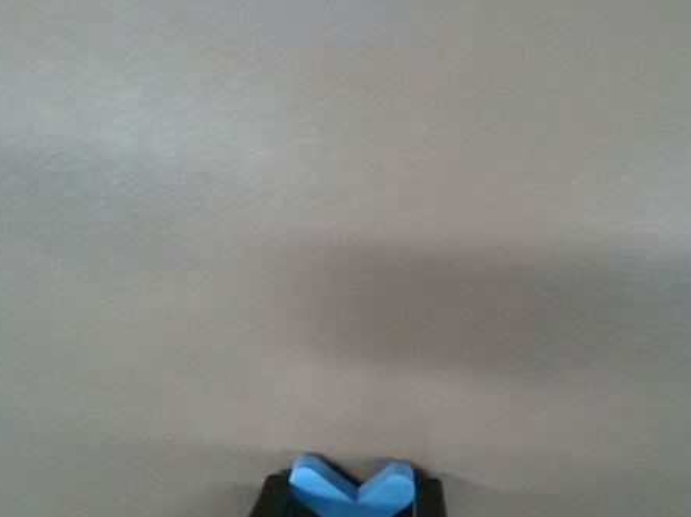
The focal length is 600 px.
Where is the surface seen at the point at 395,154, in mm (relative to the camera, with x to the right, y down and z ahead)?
(13, -26, 151)

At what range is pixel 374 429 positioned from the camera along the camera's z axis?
15.6 cm

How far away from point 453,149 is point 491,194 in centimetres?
1.5

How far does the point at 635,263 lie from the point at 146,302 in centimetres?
12.6

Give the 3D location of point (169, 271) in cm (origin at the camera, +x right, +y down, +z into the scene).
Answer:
(-4.5, 0.4, 15.7)

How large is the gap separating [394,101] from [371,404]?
0.253ft

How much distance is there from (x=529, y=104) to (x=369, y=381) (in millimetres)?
80

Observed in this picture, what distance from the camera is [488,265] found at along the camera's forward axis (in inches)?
5.93

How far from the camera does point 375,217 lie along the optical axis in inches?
5.99

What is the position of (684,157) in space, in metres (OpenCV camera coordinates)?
(0.084, -0.025, 0.145)

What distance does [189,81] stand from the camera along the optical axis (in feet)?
0.503

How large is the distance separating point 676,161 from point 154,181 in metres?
0.131

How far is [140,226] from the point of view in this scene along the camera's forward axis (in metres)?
0.157

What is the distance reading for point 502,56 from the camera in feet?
0.483

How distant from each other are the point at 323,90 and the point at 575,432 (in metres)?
0.109

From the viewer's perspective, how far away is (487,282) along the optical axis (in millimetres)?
151

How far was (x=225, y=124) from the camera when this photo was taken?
0.153 metres

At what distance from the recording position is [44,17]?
155mm
